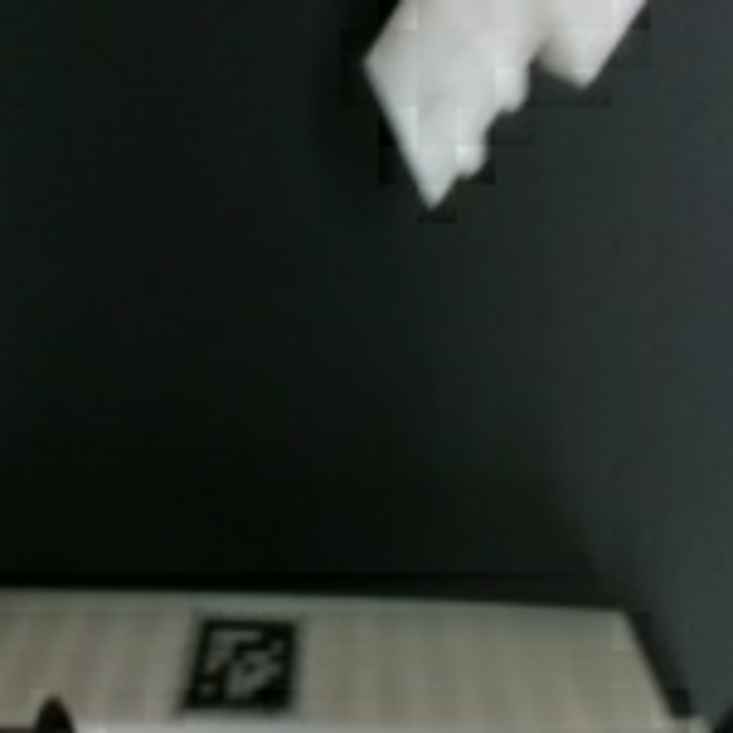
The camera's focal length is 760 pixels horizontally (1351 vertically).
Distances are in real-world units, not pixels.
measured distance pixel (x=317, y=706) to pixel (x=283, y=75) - 70 millimetres.
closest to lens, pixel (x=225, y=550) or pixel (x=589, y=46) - Pixel (x=589, y=46).
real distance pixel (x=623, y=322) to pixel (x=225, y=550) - 90 millimetres.
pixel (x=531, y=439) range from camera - 167 millimetres.
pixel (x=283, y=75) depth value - 153 millimetres.
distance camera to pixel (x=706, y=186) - 160 millimetres.
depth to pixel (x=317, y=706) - 146 millimetres.
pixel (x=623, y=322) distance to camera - 163 millimetres.
